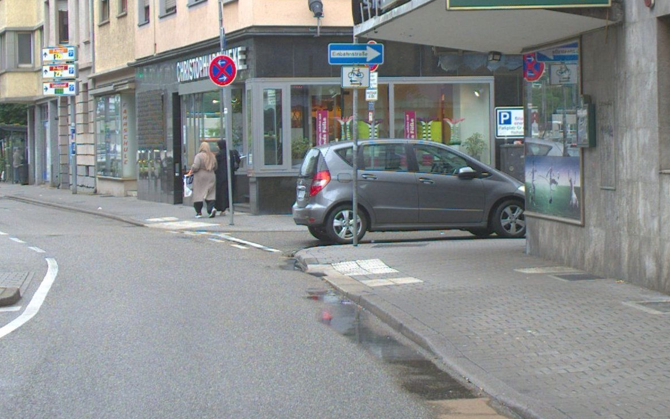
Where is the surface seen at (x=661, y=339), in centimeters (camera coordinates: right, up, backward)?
(243, -96, -1455)

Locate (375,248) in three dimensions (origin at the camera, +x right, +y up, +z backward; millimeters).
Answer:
(582, -554, -27627)

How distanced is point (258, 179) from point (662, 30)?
81.5ft

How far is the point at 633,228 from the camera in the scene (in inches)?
759

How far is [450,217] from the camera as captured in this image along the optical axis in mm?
29685

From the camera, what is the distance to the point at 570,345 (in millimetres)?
14337

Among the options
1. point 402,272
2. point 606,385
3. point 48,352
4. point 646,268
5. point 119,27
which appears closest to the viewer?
point 606,385

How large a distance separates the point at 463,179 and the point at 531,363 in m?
16.3

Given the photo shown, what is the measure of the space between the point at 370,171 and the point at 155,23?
27300mm

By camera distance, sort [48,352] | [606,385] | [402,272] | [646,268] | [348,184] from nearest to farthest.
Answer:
[606,385] → [48,352] → [646,268] → [402,272] → [348,184]

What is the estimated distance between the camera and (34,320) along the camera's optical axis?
17.2 m

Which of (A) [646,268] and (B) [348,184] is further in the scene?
(B) [348,184]

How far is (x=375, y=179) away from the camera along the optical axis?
96.3 feet

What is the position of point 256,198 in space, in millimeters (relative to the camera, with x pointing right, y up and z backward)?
(-1705, 235, -42423)

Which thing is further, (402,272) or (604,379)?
(402,272)

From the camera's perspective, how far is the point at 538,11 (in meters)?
18.6

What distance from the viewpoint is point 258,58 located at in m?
40.3

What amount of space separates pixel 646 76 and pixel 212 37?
28.2 metres

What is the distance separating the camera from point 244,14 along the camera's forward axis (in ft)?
139

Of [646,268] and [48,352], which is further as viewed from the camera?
[646,268]

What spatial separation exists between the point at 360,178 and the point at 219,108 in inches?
645

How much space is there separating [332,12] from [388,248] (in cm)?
1283

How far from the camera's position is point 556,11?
61.0 ft
